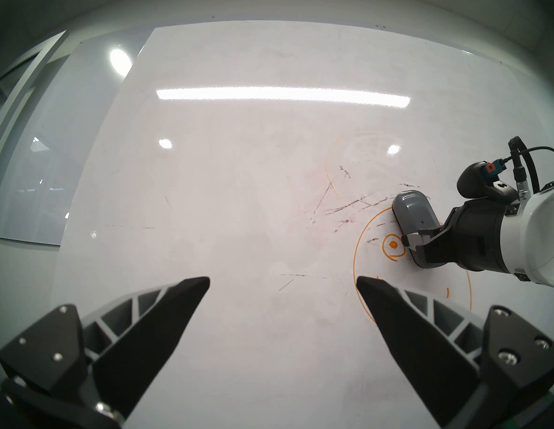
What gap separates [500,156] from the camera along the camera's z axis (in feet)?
1.39

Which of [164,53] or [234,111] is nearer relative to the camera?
[234,111]

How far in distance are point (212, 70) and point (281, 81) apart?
161 mm

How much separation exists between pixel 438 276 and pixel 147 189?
1.675 ft

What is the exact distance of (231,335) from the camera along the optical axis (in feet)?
1.01

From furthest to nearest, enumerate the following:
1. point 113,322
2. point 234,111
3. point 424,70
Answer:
1. point 424,70
2. point 234,111
3. point 113,322

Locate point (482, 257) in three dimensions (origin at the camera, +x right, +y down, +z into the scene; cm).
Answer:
(20.7, 4.3, 19.6)

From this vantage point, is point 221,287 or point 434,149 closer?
point 221,287

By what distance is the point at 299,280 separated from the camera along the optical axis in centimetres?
33.6

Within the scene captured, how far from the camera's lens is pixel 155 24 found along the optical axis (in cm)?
60.7

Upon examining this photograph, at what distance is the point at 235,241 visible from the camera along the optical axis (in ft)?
1.17

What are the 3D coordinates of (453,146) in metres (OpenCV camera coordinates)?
(0.368, -0.145, 0.428)

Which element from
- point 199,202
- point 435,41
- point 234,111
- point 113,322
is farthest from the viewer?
point 435,41

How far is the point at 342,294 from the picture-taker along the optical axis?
0.33 metres

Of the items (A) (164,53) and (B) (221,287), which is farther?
(A) (164,53)

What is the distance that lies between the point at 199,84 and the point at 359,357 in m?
0.59

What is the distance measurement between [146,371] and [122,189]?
406 millimetres

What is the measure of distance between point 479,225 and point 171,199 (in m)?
0.42

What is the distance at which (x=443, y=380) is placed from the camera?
0.172 feet

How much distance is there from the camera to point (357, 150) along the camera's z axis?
41.8cm

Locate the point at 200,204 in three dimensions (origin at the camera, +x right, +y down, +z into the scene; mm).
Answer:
(-127, -17, 377)

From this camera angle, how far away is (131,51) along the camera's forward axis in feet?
1.82

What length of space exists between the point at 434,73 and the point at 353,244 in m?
0.53
